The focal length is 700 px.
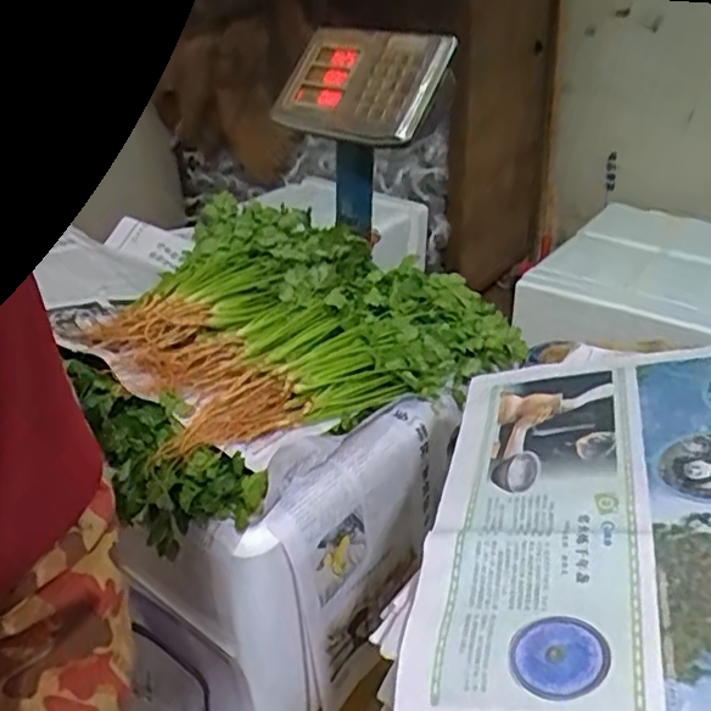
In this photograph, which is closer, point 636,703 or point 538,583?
point 636,703

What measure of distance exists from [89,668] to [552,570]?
24.9 cm

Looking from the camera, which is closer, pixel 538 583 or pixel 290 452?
pixel 538 583

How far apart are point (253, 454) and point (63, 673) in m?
0.245

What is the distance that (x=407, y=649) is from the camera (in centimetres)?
36.3

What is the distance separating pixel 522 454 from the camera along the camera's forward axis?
46.5 cm

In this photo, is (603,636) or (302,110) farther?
(302,110)

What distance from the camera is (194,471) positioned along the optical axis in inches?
21.71

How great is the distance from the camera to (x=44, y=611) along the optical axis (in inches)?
13.92

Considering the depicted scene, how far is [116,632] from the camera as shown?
15.25 inches

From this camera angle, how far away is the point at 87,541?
380 millimetres

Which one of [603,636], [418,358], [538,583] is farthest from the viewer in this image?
[418,358]

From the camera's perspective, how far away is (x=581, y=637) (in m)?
0.335

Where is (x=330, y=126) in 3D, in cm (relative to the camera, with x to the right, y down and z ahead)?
(-3.6, -32.7, 99.8)

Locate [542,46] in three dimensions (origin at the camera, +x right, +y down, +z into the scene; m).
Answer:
(0.589, -0.973, 2.208)

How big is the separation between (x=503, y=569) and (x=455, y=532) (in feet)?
0.127

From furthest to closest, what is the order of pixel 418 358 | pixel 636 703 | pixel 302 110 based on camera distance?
pixel 302 110, pixel 418 358, pixel 636 703

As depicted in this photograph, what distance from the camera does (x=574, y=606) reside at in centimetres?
35.1

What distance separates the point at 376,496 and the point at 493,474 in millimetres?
185

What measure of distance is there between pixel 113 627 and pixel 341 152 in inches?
31.58

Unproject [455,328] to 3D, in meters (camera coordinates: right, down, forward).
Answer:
(0.110, -0.030, 0.767)

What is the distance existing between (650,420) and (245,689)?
0.408 metres

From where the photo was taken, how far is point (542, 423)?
493 millimetres
